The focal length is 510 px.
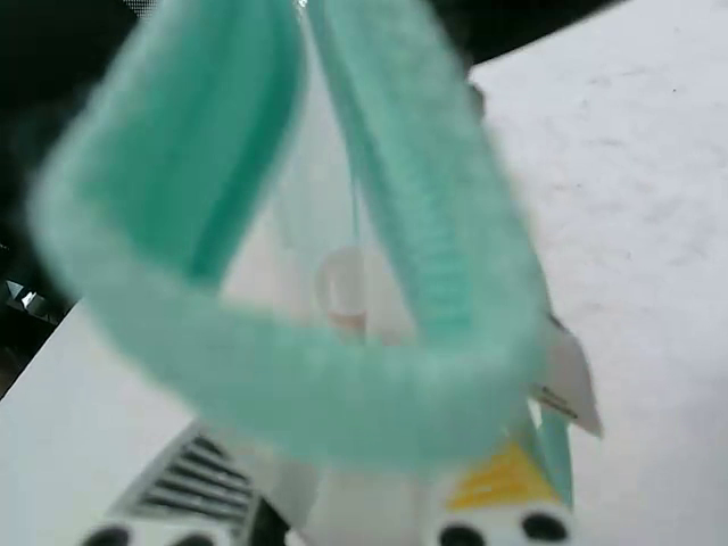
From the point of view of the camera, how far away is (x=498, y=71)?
0.379 metres

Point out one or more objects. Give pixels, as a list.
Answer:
- pouch (341,398)

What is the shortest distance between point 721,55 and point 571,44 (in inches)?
3.68

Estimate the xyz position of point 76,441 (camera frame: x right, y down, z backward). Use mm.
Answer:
(-228, 134, -409)

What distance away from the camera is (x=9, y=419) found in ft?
1.541

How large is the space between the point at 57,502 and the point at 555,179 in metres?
0.421

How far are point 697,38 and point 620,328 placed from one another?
19.5 cm

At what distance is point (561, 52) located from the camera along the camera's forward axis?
14.08 inches

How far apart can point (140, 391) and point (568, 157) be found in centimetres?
35.1

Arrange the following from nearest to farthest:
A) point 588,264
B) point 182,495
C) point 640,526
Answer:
point 182,495
point 640,526
point 588,264

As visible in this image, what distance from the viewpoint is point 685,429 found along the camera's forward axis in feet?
0.712

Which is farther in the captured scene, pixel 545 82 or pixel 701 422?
pixel 545 82

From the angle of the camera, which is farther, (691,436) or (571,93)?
(571,93)

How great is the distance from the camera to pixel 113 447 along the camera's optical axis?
1.265 ft

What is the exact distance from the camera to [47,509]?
38.7 cm

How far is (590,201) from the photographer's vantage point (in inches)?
11.44

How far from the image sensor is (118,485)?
1.194 ft

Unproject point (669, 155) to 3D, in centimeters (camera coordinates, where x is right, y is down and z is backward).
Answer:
(16.6, -6.4, -28.1)
